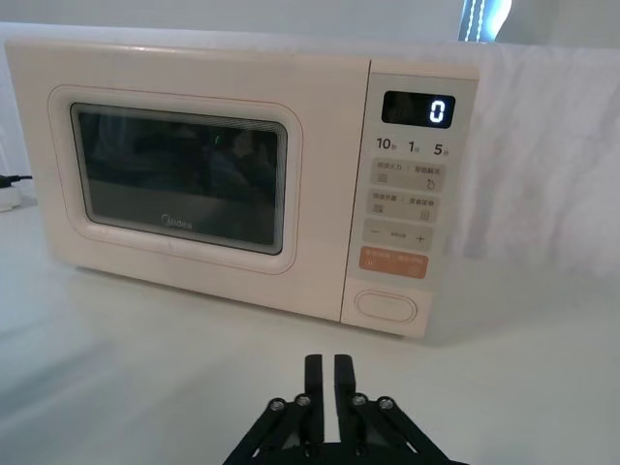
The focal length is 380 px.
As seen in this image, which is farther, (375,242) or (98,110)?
(98,110)

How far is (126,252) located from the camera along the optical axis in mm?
419

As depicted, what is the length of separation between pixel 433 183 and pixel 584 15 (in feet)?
1.823

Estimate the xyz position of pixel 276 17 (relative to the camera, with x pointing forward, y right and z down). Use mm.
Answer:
(717, -62, -412)

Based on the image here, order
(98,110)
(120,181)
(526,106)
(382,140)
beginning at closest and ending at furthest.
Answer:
(382,140) < (98,110) < (120,181) < (526,106)

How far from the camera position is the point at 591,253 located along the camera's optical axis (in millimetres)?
605

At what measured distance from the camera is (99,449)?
0.824 ft

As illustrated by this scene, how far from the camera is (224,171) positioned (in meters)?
0.356

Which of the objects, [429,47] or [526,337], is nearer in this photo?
[526,337]

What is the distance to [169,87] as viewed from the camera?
33.2cm

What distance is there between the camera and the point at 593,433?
293mm

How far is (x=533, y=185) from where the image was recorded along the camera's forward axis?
0.593 metres

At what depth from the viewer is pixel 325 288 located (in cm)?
36.9

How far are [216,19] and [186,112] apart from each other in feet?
1.686

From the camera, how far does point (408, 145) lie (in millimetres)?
302

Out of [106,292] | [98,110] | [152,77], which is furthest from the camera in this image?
[106,292]

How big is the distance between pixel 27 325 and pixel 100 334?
74 mm

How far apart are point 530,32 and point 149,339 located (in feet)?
2.422

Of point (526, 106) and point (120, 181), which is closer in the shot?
point (120, 181)

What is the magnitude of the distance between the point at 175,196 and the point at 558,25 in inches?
26.43

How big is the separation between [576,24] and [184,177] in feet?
2.215

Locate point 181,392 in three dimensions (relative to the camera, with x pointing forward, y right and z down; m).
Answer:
(0.300, -0.101, 0.125)

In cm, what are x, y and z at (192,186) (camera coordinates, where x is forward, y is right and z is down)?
(37.1, -11.4, -4.8)
